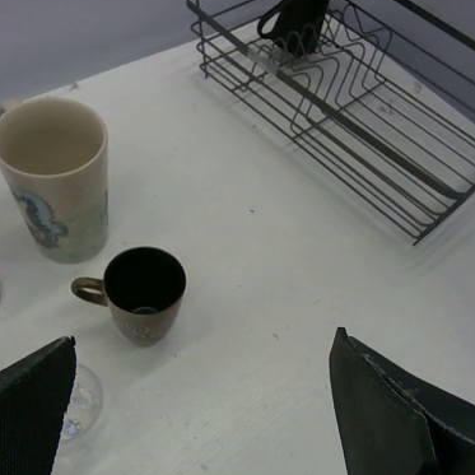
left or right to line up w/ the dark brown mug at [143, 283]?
left
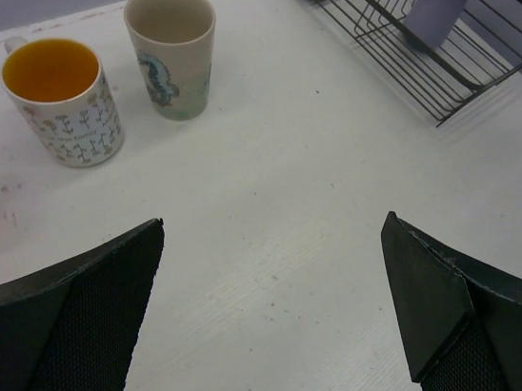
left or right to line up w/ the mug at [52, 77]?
left
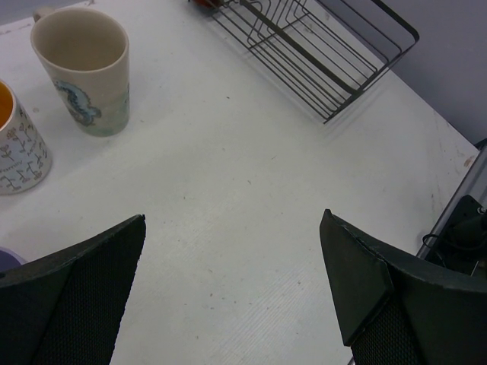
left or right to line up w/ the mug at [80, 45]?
left
